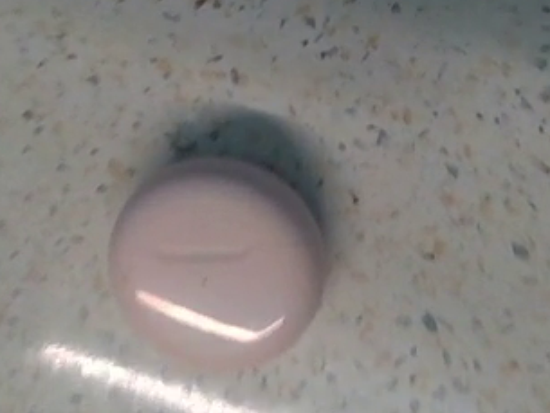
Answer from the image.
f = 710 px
Operator: Can the hand, opened 30 millimetres, get around the pink case? Yes or no?
Robot: No.
